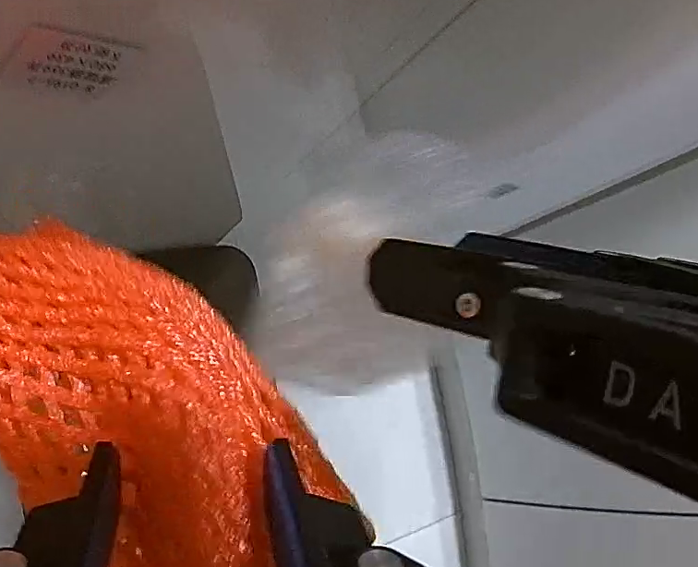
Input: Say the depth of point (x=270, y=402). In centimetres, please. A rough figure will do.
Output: 13 cm.
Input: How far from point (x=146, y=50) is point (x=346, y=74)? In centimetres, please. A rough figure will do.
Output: 9 cm.
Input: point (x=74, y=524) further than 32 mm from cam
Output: Yes.
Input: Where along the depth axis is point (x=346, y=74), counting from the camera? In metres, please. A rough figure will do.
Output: 0.22 m.
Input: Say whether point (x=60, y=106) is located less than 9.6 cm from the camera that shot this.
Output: No.
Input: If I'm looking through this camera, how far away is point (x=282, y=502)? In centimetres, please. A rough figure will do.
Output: 10 cm.
